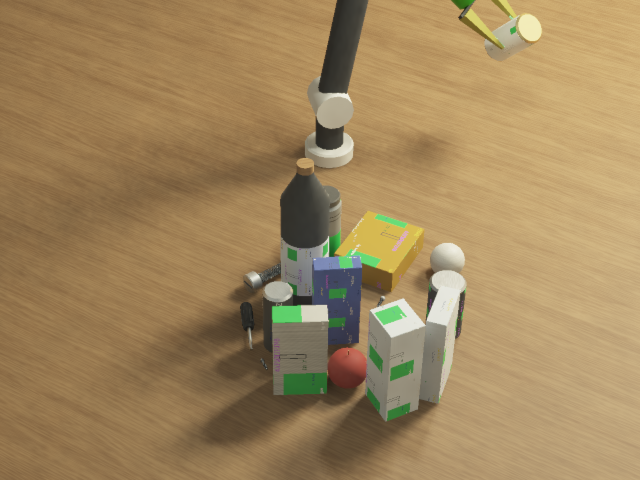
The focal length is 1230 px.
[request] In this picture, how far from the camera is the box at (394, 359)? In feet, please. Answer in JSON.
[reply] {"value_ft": 6.5}
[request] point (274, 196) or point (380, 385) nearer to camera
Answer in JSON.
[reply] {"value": "point (380, 385)"}
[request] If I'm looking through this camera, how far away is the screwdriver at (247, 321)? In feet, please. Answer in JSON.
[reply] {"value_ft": 7.3}
